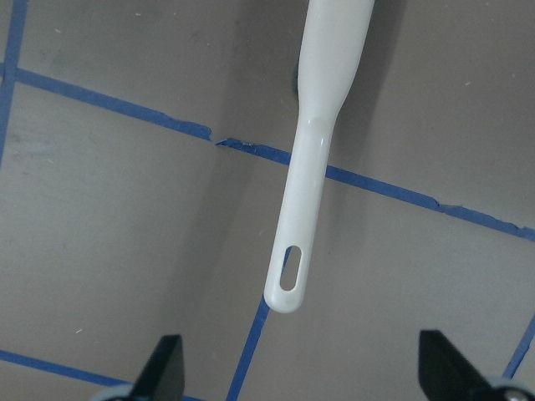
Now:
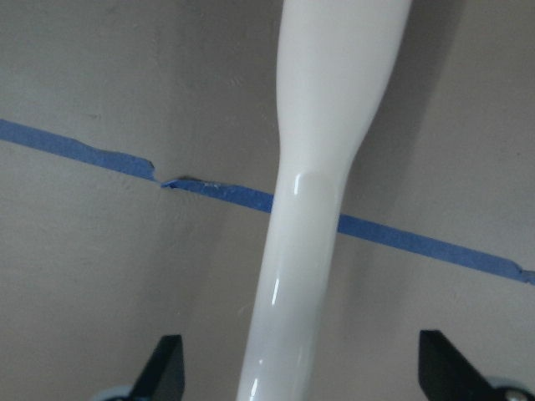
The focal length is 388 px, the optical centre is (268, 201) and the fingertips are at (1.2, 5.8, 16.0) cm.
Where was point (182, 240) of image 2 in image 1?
[225, 181]
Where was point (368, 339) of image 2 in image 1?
[343, 253]
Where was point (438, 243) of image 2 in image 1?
[387, 185]
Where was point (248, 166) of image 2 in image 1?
[271, 132]
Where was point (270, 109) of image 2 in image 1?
[285, 96]
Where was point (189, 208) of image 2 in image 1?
[231, 159]
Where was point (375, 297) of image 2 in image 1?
[348, 222]
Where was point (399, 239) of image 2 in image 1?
[362, 182]
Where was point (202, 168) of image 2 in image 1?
[242, 133]
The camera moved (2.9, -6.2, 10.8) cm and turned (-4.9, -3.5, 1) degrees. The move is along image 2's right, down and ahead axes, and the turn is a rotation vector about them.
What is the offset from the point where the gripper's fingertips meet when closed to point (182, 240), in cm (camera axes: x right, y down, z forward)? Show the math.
In image 1: (225, 181)
Lens distortion: small
With the camera's turn undone = (225, 181) rotated by (4.9, 3.5, -1) degrees = (248, 148)
Parallax in y = 148 − 240 = -92 px
Pixels from centre = 148 − 201 = -53 px
Depth = (focal length × move down − pixels from centre × move ahead) ÷ parallax = (388 × (-6.2) − (-53) × 10.8) ÷ (-92) = (-2405.6 − (-572.4)) ÷ (-92) = -1833.2 ÷ (-92) = 19.9 cm
Right of the camera = (x − centre x) × depth ÷ focal length = (182 − 268) × 19.9 ÷ 388 = -4.4 cm
Down from the camera = (y − centre y) × depth ÷ focal length = (240 − 201) × 19.9 ÷ 388 = 2.0 cm
Offset = (right, down, depth) − fingertips = (-4.4, 2.0, 19.9) − (1.2, 5.8, 16.0) = (-5.6, -3.8, 3.9) cm
Would closing now pinch that exact spot? no
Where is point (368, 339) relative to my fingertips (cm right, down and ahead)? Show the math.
In image 1: (343, 253)
Lens distortion: small
With the camera's turn undone = (343, 253) rotated by (4.9, 3.5, -1) degrees = (368, 218)
Parallax in y = 218 − 339 = -121 px
Pixels from centre = 218 − 201 = 17 px
Depth = (focal length × move down − pixels from centre × move ahead) ÷ parallax = (388 × (-6.2) − 17 × 10.8) ÷ (-121) = (-2405.6 − 183.6) ÷ (-121) = -2589.2 ÷ (-121) = 21.4 cm
Right of the camera = (x − centre x) × depth ÷ focal length = (368 − 268) × 21.4 ÷ 388 = 5.5 cm
Down from the camera = (y − centre y) × depth ÷ focal length = (339 − 201) × 21.4 ÷ 388 = 7.6 cm
Offset = (right, down, depth) − fingertips = (5.5, 7.6, 21.4) − (1.2, 5.8, 16.0) = (4.3, 1.8, 5.4) cm
Would closing now pinch that exact spot? no
